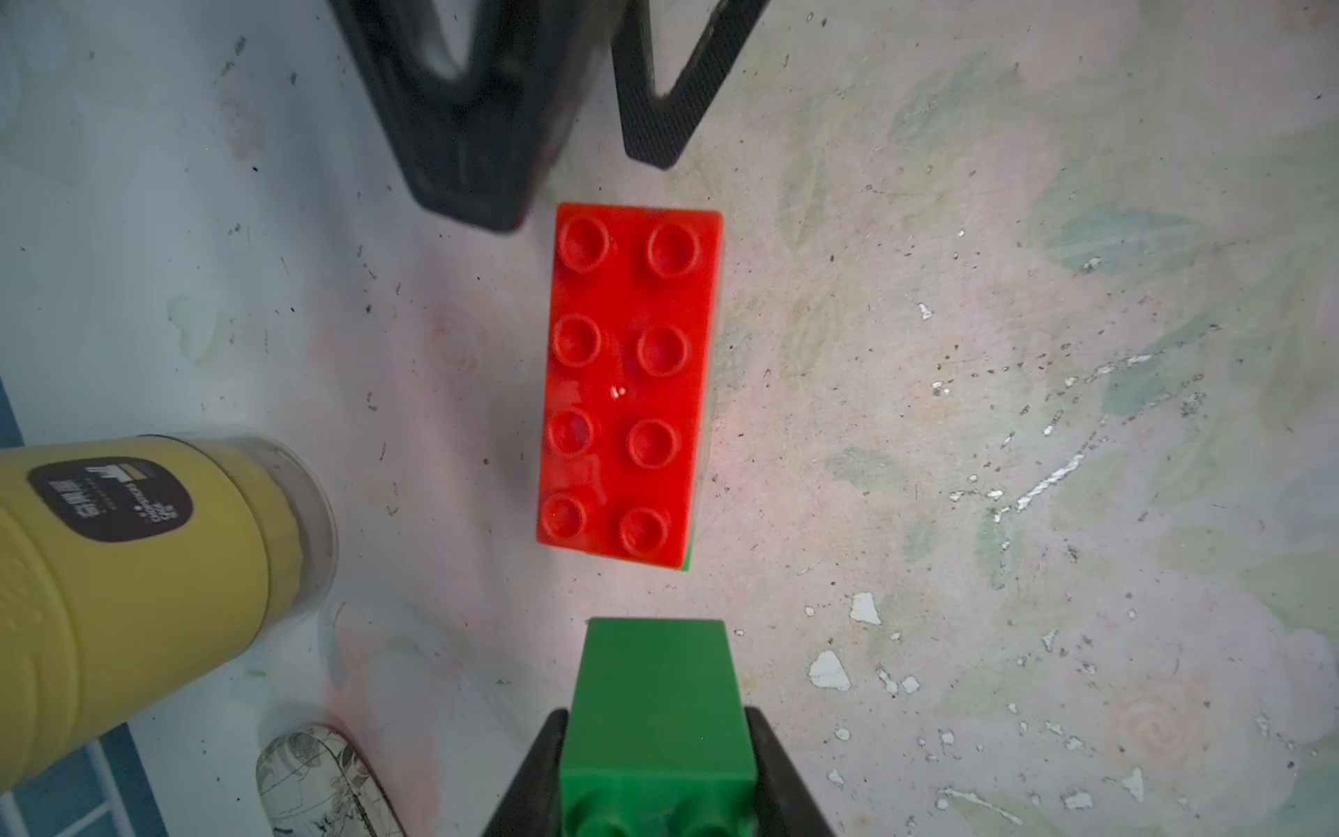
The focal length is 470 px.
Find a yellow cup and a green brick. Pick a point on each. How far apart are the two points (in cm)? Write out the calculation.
Yellow cup: pixel (131, 566), depth ≈ 16.4 cm
Green brick: pixel (656, 696), depth ≈ 8.4 cm
Difference in the image plane ≈ 18.4 cm
Depth difference = 16.4 - 8.4 = 8.0 cm
Straight-line distance = √(difference in the image plane² + depth difference²) = √(18.4² + 8.0²) = 20.1 cm
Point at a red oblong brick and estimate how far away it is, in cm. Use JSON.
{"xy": [626, 384], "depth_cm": 8.9}
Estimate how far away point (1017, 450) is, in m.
0.202
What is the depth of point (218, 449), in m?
0.217
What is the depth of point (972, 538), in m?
0.211
